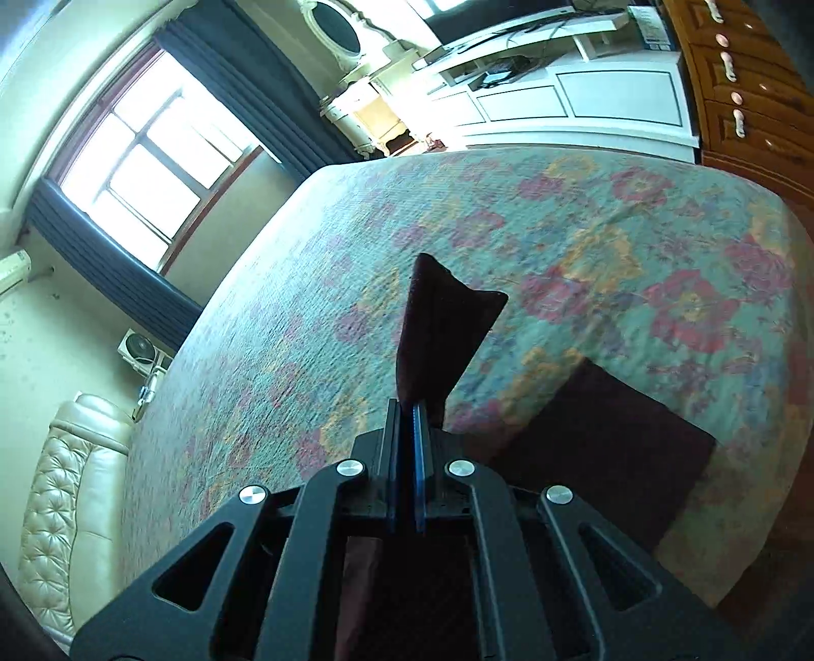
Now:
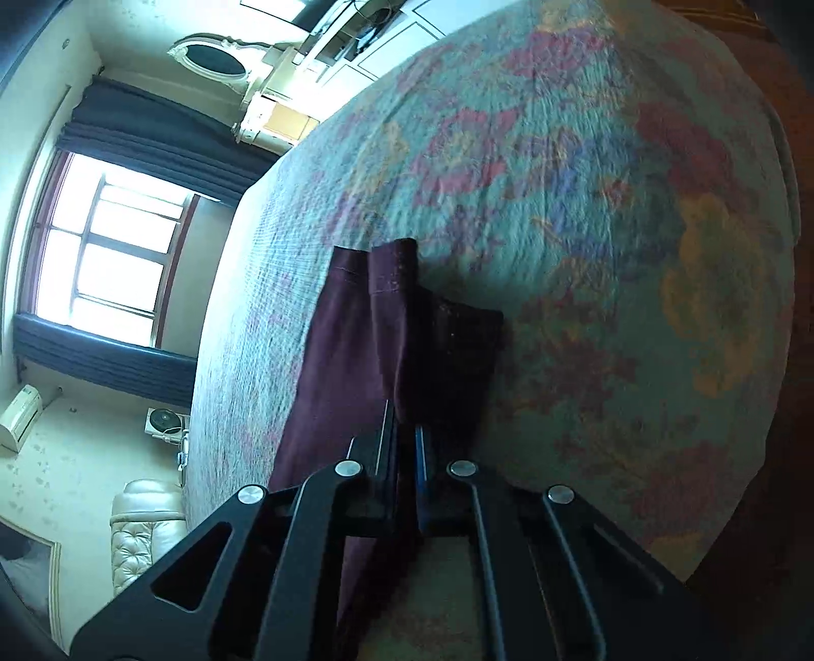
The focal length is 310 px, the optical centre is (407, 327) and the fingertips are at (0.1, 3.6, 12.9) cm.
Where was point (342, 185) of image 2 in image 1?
[548, 255]
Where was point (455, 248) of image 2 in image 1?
[684, 388]
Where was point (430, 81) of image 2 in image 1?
[655, 211]
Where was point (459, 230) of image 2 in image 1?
[689, 376]
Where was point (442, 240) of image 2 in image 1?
[675, 376]
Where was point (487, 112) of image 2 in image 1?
[716, 289]
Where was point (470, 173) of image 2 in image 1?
[701, 336]
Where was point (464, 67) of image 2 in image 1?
[691, 223]
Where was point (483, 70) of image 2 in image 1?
[708, 241]
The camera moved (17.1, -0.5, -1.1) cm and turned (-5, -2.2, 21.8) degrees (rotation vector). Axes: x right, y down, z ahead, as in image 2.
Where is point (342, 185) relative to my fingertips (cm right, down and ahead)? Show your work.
In image 1: (548, 255)
Lens distortion: too large to triangulate
Depth ≈ 26.9 cm
Right of the camera ≈ -6.3 cm
Down from the camera ≈ -13.5 cm
Offset = (right, down, depth) − fingertips = (-6.3, -13.5, 26.9) − (0.1, 3.6, 12.9) = (-6.4, -17.1, 14.0) cm
Between the fingers? no
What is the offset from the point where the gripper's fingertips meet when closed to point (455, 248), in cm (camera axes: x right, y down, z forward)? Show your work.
In image 1: (684, 388)
Lens distortion: too large to triangulate
Depth ≈ 14.5 cm
Right of the camera = (x − centre x) × depth ÷ focal length = (455 − 407) × 14.5 ÷ 310 = 2.2 cm
Down from the camera = (y − centre y) × depth ÷ focal length = (248 − 327) × 14.5 ÷ 310 = -3.7 cm
Offset = (right, down, depth) − fingertips = (2.2, -3.7, 14.5) − (0.1, 3.6, 12.9) = (2.1, -7.3, 1.6) cm
Between the fingers? no
